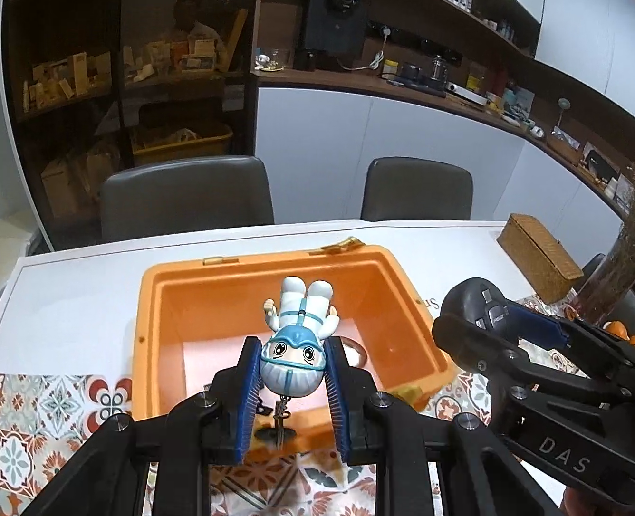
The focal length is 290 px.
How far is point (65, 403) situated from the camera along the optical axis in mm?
249

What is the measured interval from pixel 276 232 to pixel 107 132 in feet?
3.357

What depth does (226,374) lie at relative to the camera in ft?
0.300

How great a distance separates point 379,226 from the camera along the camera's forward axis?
662mm

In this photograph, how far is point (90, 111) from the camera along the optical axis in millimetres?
940

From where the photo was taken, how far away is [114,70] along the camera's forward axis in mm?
566

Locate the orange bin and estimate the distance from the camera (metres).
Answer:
[396,281], 0.334 metres

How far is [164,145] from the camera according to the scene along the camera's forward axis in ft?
2.758

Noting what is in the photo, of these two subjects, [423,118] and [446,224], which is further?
[423,118]

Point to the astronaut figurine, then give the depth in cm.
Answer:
(296, 353), 10.4 cm

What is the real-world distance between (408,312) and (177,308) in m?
0.263

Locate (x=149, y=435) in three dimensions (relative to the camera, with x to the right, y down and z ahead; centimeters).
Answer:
(-4.7, 5.0, 6.1)

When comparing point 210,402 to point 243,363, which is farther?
point 243,363

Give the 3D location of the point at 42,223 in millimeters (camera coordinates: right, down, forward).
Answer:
(-1026, -151, 730)

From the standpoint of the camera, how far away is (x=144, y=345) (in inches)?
8.37

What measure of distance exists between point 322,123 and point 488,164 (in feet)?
3.304

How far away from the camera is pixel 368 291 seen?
38.9 centimetres

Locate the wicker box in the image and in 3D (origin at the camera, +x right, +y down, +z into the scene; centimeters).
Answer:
(538, 255), at (56.4, -1.3, 58.7)

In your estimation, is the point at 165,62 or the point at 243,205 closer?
the point at 243,205

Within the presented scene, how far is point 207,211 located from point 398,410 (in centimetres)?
58.8
